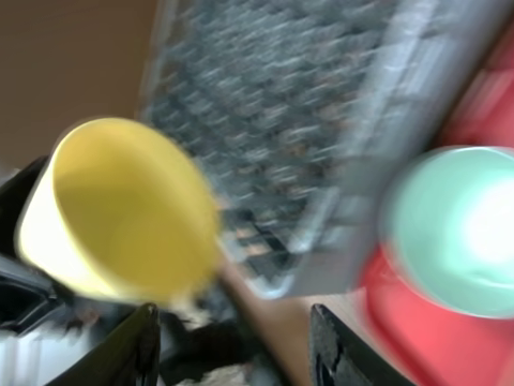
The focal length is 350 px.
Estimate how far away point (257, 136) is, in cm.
47.8
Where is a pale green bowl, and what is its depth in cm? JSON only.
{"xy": [480, 224], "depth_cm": 27.9}
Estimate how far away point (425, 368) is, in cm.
31.0
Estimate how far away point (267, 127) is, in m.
0.466
